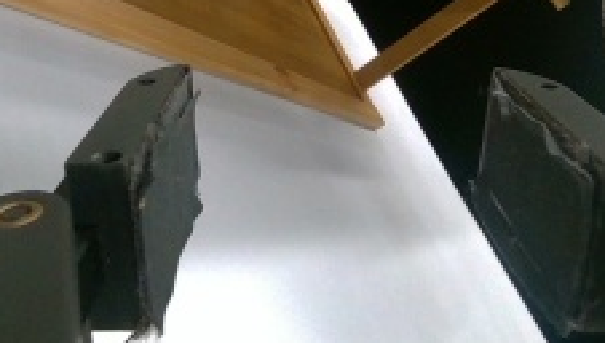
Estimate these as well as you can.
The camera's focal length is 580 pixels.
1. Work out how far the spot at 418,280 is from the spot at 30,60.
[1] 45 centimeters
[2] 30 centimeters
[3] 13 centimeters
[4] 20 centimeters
2
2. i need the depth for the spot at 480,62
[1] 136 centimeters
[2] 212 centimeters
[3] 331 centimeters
1
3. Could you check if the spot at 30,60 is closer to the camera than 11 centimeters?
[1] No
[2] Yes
1
